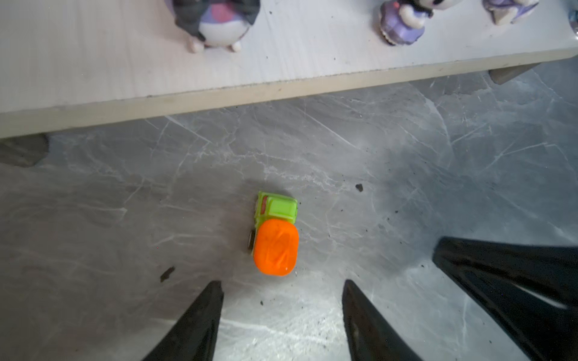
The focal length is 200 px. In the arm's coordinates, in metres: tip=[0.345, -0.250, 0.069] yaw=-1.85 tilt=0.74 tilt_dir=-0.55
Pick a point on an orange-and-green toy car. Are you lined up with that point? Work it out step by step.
Orange-and-green toy car: at (274, 238)
Where the gripper would land if it went straight down: (261, 271)
Offset right in the image ≈ 0.001 m
Offset up in the image ≈ 0.022 m
Image right, in the arm's axes = (cos(yaw), sin(yaw)) = (cos(-1.85), sin(-1.85)) = (-0.276, -0.961)
Image up, in the arm's axes = (-sin(yaw), cos(yaw)) = (0.961, -0.276)
Move = offset right × image right + offset up × image up = 0.001 × (-0.276, -0.961) + 0.022 × (0.961, -0.276) = (0.021, -0.007) m
Target = tip + move = (0.345, -0.250) + (0.021, -0.007) = (0.366, -0.257) m
Distance to move = √(0.021² + (-0.007)²) = 0.022 m
Lined up (within 0.02 m)? 0.022 ≥ 0.02, so no
